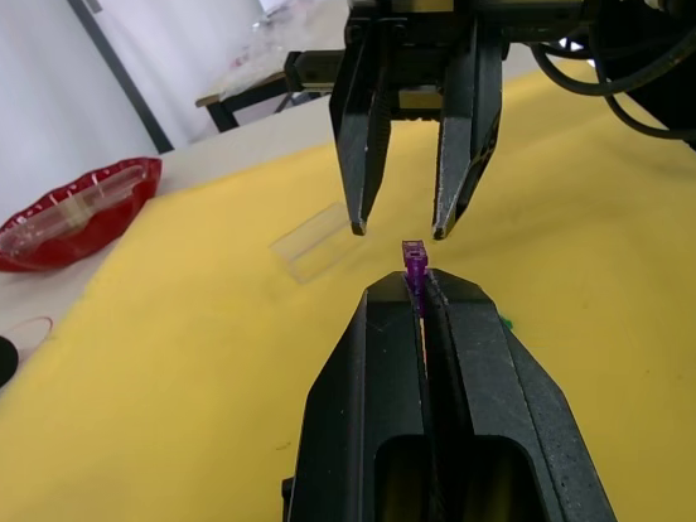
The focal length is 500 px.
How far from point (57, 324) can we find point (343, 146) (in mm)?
412

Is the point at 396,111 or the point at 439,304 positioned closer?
the point at 439,304

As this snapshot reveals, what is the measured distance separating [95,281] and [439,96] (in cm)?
43.6

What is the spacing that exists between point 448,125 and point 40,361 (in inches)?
15.99

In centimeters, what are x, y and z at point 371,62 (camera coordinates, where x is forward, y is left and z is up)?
(16.4, -0.8, 6.6)

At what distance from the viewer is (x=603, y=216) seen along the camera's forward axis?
28.1 centimetres

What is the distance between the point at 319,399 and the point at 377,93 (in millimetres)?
121

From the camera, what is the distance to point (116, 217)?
59.3 cm

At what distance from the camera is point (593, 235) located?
272 mm

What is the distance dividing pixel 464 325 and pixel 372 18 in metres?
0.130

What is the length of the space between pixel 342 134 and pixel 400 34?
49 mm

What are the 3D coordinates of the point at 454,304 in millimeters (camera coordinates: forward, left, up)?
(77, -16, -7)

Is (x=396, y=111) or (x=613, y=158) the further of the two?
(x=613, y=158)

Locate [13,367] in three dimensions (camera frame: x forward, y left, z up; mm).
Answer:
(426, 279, -88)

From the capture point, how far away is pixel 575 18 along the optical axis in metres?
0.154

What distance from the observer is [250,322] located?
0.335 m

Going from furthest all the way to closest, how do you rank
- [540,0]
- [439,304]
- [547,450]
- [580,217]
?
[580,217] > [540,0] > [439,304] > [547,450]

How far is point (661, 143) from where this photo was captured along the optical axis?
31.0 centimetres

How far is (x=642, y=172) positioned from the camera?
0.297 meters

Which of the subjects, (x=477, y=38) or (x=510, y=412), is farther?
(x=477, y=38)

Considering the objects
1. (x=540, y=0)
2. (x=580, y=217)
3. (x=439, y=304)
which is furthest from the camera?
(x=580, y=217)

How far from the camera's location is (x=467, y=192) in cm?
13.4

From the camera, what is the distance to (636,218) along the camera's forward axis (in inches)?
10.59
